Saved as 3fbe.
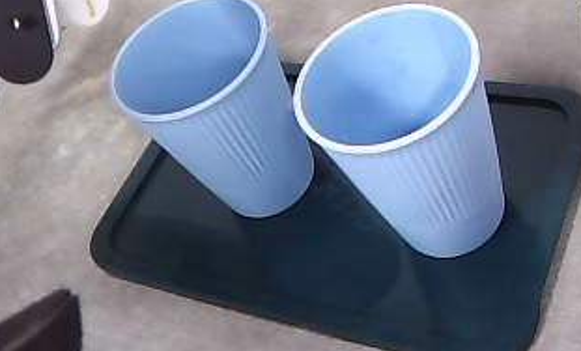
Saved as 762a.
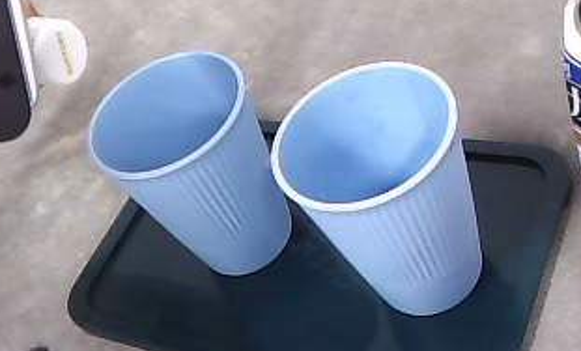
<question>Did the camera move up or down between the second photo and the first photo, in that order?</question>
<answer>down</answer>
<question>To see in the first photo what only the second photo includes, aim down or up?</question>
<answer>up</answer>
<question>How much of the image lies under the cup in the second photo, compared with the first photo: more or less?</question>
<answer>less</answer>
